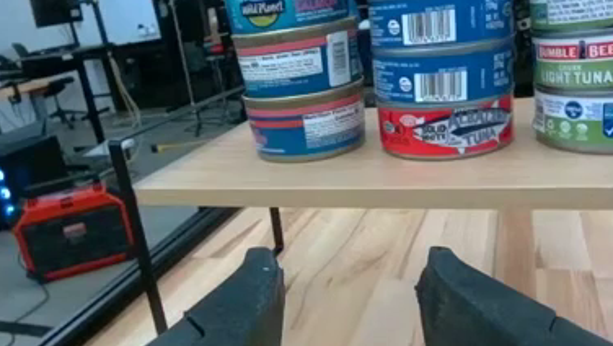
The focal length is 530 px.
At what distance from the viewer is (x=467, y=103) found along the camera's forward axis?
333mm

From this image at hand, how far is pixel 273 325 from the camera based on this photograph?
0.09 m

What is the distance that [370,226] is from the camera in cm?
64.9

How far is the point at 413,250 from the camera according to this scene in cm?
57.3

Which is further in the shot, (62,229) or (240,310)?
(62,229)

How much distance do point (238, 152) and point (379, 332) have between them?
0.20 m

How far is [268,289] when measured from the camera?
0.279ft

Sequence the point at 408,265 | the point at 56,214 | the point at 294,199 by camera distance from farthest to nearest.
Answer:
the point at 56,214
the point at 408,265
the point at 294,199

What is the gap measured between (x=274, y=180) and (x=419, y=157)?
0.326 feet

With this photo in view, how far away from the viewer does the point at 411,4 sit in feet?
1.03

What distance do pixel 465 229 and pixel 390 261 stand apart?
0.10m

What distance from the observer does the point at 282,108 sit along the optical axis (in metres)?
0.38

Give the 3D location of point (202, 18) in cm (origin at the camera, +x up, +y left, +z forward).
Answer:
(123.9, 83.5, 426.8)

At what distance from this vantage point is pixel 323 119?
1.247 feet

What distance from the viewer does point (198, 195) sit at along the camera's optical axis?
373 mm

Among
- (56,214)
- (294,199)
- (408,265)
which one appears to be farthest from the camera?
(56,214)

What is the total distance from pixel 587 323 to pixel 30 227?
2692 mm

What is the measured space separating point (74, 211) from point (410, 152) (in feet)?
8.48

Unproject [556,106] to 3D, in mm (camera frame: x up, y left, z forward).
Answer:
(40, -153, 326)

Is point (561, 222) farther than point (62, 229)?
No

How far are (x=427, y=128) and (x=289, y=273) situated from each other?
28.3cm

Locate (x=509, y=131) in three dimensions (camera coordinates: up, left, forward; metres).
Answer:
(0.028, -0.135, 0.354)

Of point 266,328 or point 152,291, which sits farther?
point 152,291
